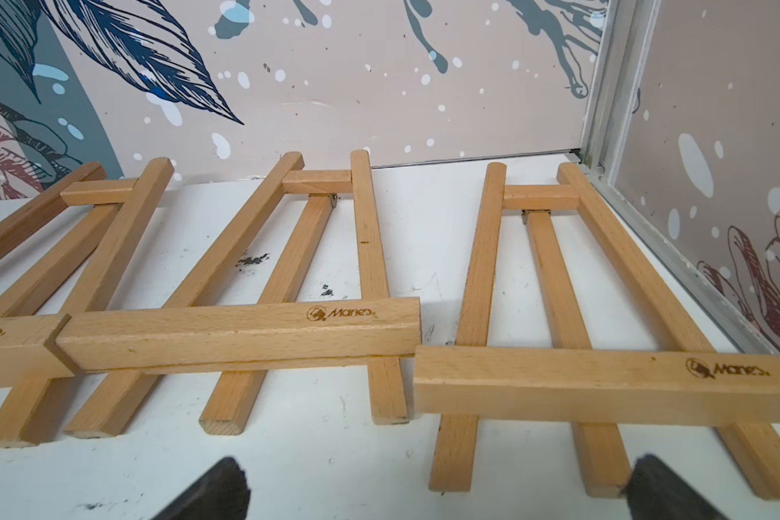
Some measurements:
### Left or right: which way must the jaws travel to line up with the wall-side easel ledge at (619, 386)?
Right, judging by the image.

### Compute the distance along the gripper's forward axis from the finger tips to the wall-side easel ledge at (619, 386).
7.2 centimetres.

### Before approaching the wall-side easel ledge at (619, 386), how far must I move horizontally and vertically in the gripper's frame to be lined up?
It's 8.2 centimetres to the right and 4.2 centimetres down.

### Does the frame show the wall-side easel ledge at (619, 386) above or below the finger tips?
The wall-side easel ledge at (619, 386) appears above the finger tips in the frame.

